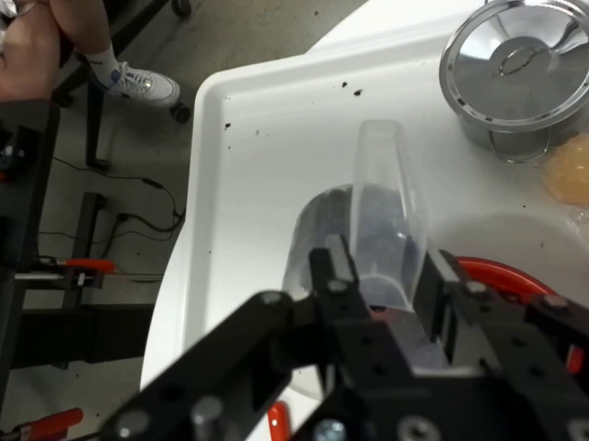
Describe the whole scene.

A black robotic gripper reaches over a white tray on a white table, with a clear, tapered plastic item by its jaws. A lidded metal pot, something orange and a red round object are also in view. At the left, part of a seated person's leg with a white shoe can be seen, along with cables on a grey floor.

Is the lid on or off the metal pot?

The lid is on

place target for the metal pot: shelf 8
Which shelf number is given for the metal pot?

Shelf 8

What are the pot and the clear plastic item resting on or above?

A white tray

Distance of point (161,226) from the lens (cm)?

Roughly 142.1 cm.

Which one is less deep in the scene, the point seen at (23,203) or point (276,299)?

Point (276,299).

